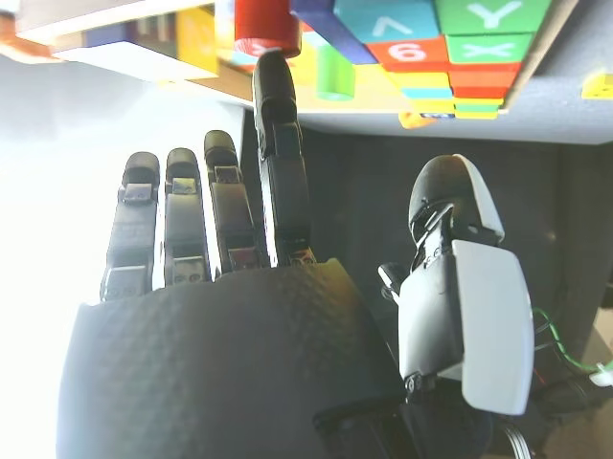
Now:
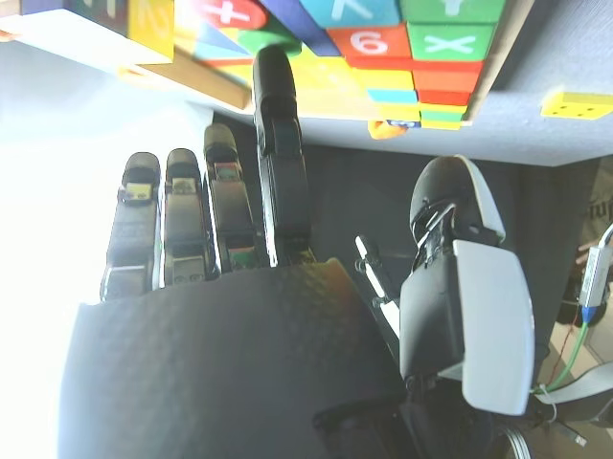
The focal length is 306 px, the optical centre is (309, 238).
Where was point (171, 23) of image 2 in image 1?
[214, 39]
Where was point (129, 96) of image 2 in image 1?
[166, 100]
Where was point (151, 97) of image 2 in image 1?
[186, 99]
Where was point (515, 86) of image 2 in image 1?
[554, 71]
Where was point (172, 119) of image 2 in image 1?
[206, 119]
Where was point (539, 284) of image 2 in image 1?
[582, 268]
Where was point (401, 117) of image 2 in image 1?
[435, 110]
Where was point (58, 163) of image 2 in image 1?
[106, 168]
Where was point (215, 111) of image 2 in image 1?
[247, 109]
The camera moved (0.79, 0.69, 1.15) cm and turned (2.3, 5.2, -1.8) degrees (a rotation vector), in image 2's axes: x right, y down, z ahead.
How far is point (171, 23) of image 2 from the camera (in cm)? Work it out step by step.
Same point in image 1: (214, 39)
Lens distortion: too large to triangulate
Depth: about 16.5 cm
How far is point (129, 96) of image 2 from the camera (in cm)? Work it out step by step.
Same point in image 1: (166, 100)
Lens distortion: too large to triangulate
Depth: about 40.7 cm
